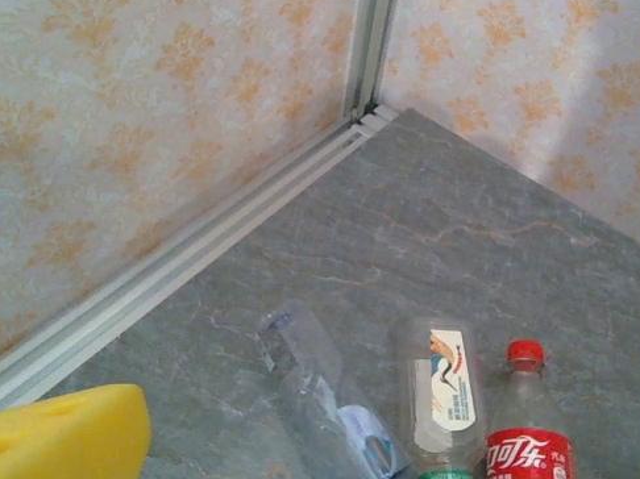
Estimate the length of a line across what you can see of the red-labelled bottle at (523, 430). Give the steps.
True size: about 5.4 cm
Opposite edges: (490, 430), (565, 430)
Apparent size = 565 - 490 = 75 px
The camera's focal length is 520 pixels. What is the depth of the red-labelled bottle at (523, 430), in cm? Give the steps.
Depth = focal length * true size / apparent size = 520 * 5.4 / 75 = 37.4 cm
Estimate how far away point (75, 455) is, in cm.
7.6
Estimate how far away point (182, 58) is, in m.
0.427
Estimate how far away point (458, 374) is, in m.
0.388
